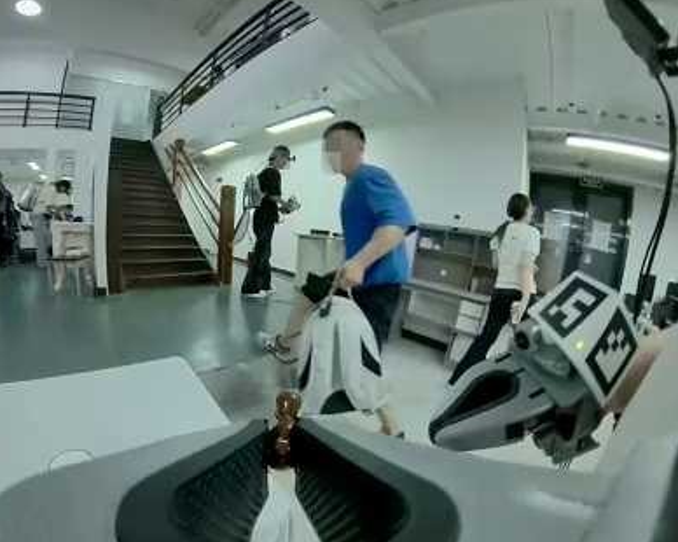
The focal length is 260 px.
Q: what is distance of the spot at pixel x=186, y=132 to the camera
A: 404.3 cm
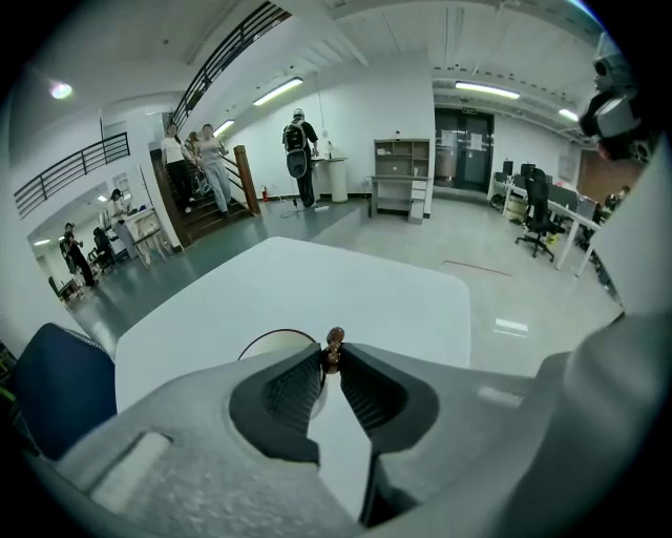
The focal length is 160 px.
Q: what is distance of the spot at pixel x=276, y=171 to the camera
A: 353.5 cm
